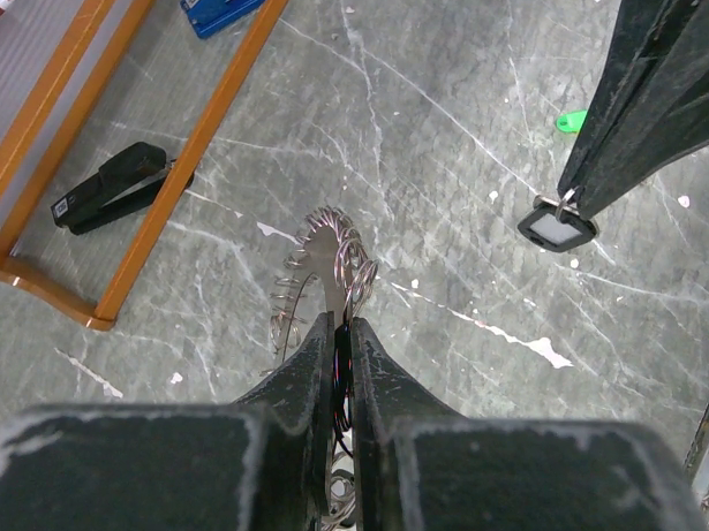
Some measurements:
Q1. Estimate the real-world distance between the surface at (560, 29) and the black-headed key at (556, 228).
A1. That's roughly 0.395 meters.

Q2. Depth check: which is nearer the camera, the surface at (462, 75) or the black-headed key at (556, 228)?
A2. The black-headed key at (556, 228) is closest.

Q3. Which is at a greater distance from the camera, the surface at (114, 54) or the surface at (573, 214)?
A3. That's the surface at (114, 54).

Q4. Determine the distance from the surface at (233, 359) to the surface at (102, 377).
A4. Around 0.154 meters.

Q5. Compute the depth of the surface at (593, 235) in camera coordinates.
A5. Approximately 0.145 meters.

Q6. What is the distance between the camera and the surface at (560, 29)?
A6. 0.448 meters from the camera.

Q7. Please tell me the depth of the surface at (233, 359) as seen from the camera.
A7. Somewhere near 0.449 meters.

